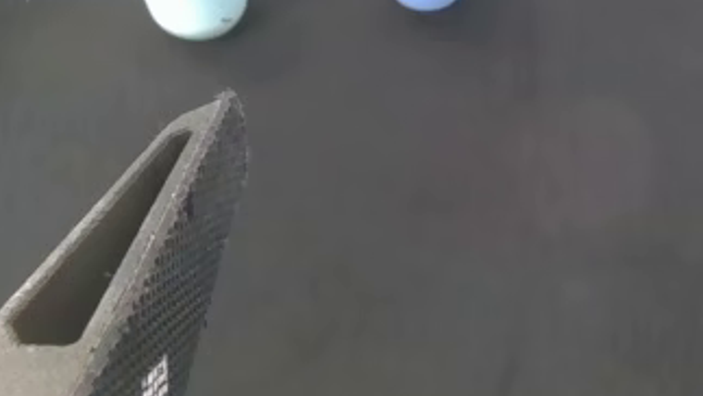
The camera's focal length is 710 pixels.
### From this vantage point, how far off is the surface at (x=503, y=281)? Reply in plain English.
It's roughly 38.1 cm from the lens.

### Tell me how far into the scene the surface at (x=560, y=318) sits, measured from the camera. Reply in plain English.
Somewhere near 36.7 cm.

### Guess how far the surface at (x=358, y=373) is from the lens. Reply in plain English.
The depth is 36.2 cm.

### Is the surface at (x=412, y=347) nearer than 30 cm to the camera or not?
No

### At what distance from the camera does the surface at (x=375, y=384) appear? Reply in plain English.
That's 35.8 cm.

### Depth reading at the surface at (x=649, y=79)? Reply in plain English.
Around 45.0 cm.

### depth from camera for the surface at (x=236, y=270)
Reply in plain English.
Looks like 40.1 cm.

